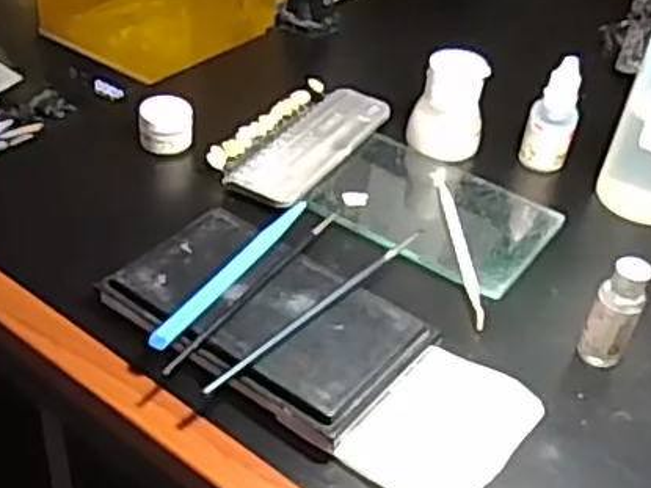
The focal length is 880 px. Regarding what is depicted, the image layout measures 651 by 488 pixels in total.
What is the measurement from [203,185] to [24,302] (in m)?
0.18

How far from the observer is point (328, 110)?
2.032 feet

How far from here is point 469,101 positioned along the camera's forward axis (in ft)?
1.95

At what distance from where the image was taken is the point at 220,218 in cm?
49.9

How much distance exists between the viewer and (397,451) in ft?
1.33

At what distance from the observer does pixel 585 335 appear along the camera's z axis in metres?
0.46

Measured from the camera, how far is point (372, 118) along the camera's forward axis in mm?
621

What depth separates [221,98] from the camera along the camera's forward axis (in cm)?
72.5

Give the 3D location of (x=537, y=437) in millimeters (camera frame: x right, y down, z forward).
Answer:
(103, 94, 423)

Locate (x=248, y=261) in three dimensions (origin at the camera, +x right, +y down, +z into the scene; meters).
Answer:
(-0.041, 0.010, 0.472)

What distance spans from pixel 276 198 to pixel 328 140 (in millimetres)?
71

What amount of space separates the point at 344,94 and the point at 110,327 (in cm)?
26.6

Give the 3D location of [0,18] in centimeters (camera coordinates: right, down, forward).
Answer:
(-36.7, -25.3, 101.8)

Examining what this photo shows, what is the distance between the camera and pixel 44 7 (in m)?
0.91

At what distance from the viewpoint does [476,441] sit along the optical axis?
0.41 metres
